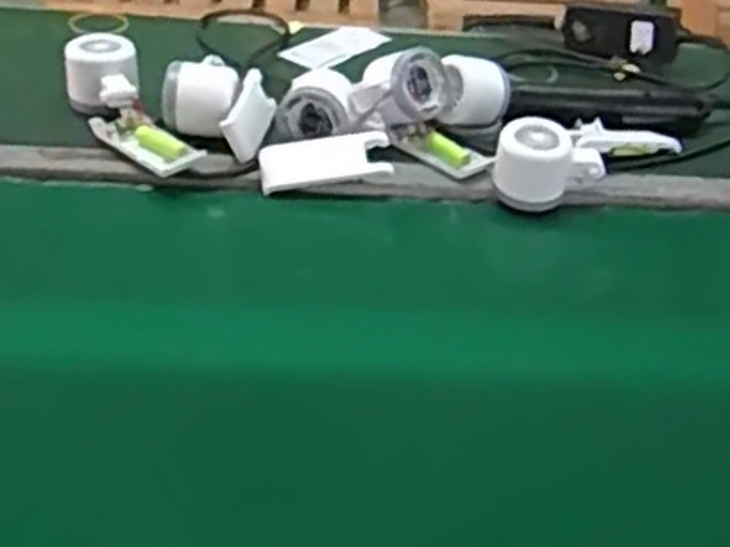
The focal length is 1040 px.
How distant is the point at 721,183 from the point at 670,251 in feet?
0.376

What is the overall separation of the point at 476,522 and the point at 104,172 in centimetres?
41.0

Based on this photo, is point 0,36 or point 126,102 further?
point 0,36

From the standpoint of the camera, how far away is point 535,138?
808mm

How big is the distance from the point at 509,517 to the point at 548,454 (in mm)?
49

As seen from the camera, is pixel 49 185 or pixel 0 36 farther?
pixel 0 36

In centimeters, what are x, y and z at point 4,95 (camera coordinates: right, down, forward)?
(-32.7, -16.2, 96.6)

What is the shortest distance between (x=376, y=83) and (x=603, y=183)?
0.205 metres

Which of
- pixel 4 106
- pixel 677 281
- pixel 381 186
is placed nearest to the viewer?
pixel 677 281

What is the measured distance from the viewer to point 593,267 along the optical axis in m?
0.782

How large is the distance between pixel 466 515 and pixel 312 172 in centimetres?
30.9

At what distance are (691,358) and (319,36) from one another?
553 millimetres

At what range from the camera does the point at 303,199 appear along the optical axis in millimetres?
837

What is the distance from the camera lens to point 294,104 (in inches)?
33.72

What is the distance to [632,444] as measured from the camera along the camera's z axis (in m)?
0.660

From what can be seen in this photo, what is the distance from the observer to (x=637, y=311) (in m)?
0.739

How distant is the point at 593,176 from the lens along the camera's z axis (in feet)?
2.789

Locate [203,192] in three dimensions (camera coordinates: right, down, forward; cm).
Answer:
(-12.8, -6.4, 83.5)

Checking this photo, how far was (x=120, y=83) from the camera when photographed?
2.907 ft

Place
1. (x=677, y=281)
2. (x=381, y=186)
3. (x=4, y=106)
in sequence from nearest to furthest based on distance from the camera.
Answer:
(x=677, y=281) → (x=381, y=186) → (x=4, y=106)

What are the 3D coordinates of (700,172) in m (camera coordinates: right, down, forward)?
(0.289, -0.087, 0.887)

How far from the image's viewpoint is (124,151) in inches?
33.43

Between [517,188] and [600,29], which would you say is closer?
[517,188]
